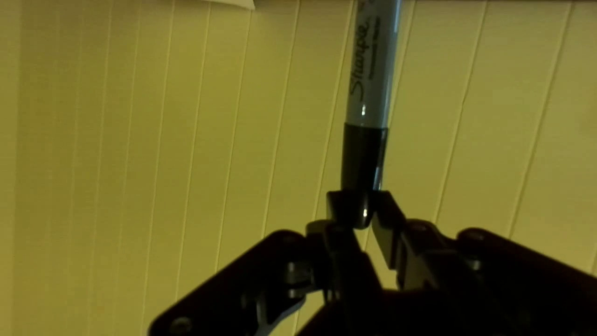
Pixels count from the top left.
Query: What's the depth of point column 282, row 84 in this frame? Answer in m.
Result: 0.483
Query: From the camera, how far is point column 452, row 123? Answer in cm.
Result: 41.2
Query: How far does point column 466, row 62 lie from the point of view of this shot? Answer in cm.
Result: 39.9
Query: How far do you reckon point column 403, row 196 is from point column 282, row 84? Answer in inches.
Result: 8.9
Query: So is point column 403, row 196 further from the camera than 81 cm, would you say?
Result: No
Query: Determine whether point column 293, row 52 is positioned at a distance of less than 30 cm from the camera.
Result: No
